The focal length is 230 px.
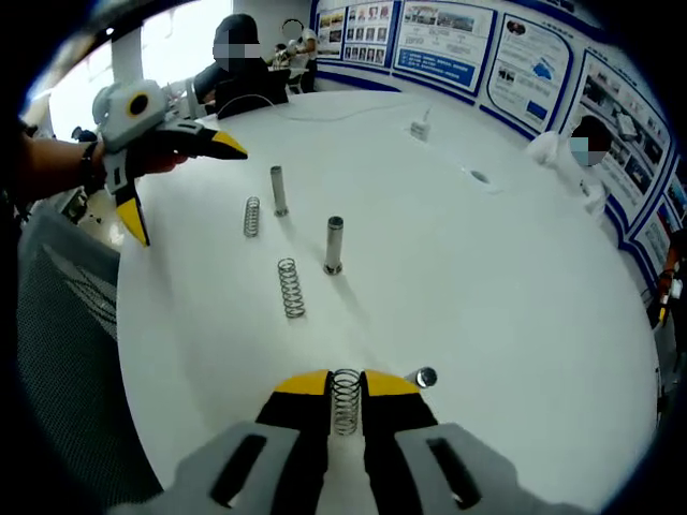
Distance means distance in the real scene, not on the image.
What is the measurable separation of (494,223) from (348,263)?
23.2 centimetres

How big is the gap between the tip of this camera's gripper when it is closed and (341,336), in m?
0.044

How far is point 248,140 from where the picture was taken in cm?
36.9

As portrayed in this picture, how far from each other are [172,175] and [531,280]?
23.28 inches

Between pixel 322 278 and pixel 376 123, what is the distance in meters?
0.445

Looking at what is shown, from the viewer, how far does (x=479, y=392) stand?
5.66 inches

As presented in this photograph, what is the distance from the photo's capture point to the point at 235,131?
404 millimetres

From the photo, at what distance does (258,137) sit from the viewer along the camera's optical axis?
0.375 m

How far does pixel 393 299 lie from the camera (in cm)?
19.2

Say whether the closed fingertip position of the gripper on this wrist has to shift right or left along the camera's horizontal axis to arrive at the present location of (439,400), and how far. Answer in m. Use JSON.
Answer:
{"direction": "right", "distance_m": 0.067}

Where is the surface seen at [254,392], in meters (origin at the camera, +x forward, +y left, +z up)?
(0.135, 0.067, -0.092)

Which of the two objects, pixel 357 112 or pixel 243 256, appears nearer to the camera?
pixel 243 256

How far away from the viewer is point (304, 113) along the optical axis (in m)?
0.483

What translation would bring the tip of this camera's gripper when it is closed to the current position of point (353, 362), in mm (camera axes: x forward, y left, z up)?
(31, -1, -11)

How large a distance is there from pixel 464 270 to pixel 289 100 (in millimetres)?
727

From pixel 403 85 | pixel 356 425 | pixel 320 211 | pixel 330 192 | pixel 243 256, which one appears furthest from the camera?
pixel 403 85

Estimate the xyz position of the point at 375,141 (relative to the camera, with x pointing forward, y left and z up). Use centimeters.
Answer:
(39.0, -5.4, 24.0)

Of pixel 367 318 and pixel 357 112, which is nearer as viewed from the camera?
pixel 367 318

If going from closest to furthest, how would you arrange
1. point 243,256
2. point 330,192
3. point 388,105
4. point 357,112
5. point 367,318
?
point 367,318
point 243,256
point 330,192
point 357,112
point 388,105

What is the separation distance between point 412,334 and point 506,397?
114mm

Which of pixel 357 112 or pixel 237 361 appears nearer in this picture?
pixel 237 361

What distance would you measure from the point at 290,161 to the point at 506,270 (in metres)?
0.340

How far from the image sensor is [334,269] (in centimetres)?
20.0

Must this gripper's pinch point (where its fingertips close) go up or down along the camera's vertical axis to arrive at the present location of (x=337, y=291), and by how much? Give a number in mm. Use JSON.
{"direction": "up", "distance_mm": 39}

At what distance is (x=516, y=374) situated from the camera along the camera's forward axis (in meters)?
0.151

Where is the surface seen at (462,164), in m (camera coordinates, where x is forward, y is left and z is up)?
(0.383, -0.232, 0.202)

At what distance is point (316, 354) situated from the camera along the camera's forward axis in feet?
0.518
